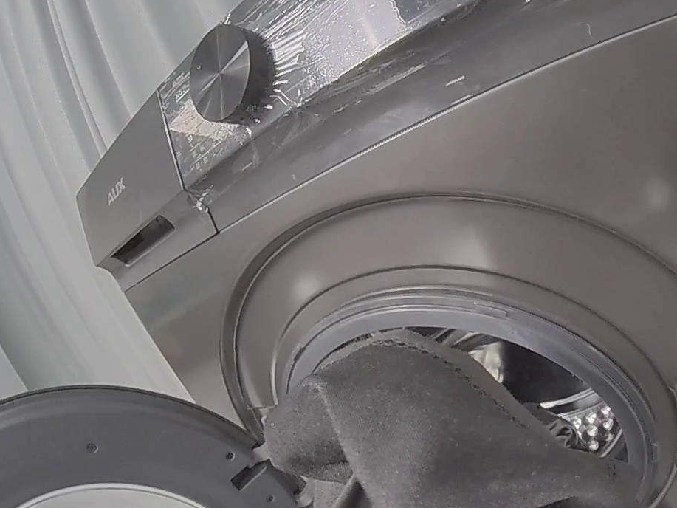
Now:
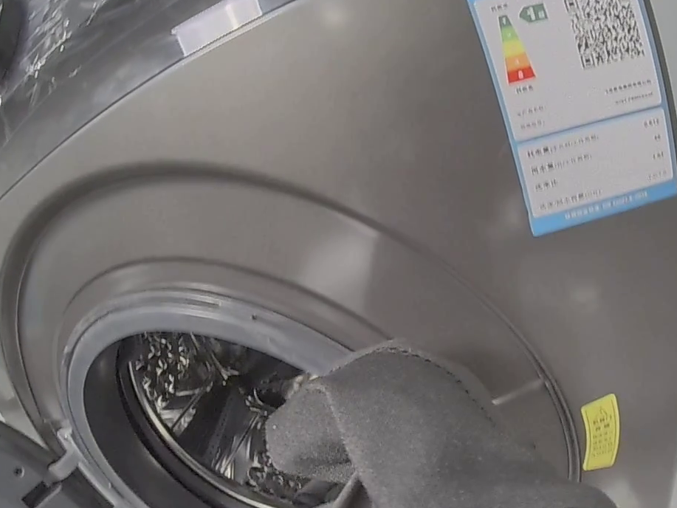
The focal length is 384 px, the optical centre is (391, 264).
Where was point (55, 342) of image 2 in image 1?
[283, 339]
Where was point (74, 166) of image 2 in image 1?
[338, 189]
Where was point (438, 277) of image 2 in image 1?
[664, 276]
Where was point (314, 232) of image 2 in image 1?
[567, 244]
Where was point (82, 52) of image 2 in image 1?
[350, 90]
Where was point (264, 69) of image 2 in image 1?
[538, 114]
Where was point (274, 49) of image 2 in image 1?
[546, 98]
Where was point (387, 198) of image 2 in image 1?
[633, 216]
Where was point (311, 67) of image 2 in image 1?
[578, 113]
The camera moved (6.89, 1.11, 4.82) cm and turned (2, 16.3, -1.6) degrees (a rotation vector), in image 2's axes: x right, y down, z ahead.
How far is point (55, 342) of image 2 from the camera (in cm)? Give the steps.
Match in image 1: (283, 339)
Lens distortion: too large to triangulate
Depth by eye ≈ 22.4 cm
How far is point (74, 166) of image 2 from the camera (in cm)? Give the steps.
Match in image 1: (338, 189)
Lens distortion: too large to triangulate
Depth by eye ≈ 15.6 cm
